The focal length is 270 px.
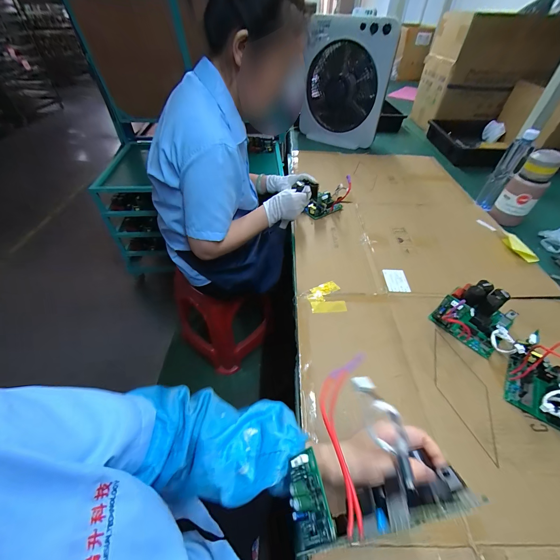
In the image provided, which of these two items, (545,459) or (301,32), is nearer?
(545,459)

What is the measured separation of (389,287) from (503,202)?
53.1cm

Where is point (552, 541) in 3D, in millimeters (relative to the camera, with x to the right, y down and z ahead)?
(341, 327, 333)

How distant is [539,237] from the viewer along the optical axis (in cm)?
78.9

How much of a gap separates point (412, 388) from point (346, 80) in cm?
123.7

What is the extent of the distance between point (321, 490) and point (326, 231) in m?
0.622

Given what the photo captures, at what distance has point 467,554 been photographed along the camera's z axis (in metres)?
0.318

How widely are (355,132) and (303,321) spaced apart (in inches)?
42.49

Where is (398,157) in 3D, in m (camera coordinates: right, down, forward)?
(0.503, -0.520, 1.128)

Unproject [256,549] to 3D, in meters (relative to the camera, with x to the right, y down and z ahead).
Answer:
(-0.043, 0.498, 0.492)

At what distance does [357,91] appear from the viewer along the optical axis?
1.149m

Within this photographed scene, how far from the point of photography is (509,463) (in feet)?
1.280

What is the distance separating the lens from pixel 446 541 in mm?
327

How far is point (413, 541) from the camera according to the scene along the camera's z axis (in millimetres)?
326

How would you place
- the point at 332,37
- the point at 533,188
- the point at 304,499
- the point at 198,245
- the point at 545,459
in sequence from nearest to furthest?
the point at 304,499, the point at 545,459, the point at 198,245, the point at 533,188, the point at 332,37

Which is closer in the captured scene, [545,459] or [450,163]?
[545,459]

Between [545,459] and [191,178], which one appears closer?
[545,459]

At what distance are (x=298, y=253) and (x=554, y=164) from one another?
727mm

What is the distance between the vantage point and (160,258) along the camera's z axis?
1452 mm

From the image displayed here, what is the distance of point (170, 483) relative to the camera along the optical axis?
0.334 m

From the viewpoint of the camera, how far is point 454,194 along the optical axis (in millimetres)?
929

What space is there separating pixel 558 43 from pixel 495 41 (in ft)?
0.784

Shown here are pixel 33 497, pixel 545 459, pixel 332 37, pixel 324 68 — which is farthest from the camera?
pixel 324 68
